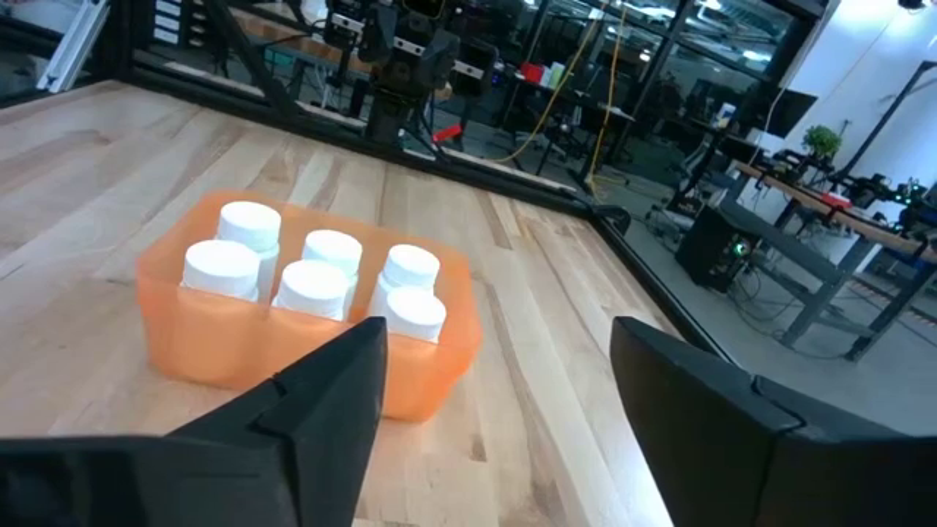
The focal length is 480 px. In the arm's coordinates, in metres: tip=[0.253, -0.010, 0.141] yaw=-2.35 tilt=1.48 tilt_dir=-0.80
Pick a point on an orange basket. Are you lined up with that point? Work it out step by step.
Orange basket: at (223, 341)
Spot straight below the gripper: below the image
Error right in the image ≈ -0.106 m
Error up in the image ≈ 0.110 m
Image right, in the arm's axes = (cos(yaw), sin(yaw)) = (cos(-2.35), sin(-2.35)) = (-0.703, -0.711)
Image up, in the arm's axes = (-sin(yaw), cos(yaw)) = (0.711, -0.703)
Move = error right × image right + error up × image up = -0.106 × (-0.703, -0.711) + 0.110 × (0.711, -0.703) = (0.153, -0.002) m
New position = tip + move = (0.253, -0.010) + (0.153, -0.002) = (0.406, -0.012) m
Length of the move = √(0.153² + (-0.002)²) = 0.153 m
Lined up (within 0.02 m)? 0.153 ≥ 0.02, so no
